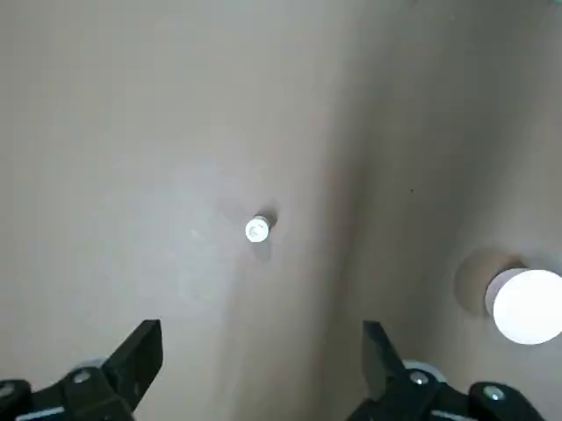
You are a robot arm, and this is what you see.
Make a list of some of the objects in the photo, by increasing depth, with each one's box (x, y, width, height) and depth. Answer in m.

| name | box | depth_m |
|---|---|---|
| white cylinder | [245, 216, 25, 27] | 0.492 |
| white cylinder | [486, 268, 76, 77] | 0.513 |

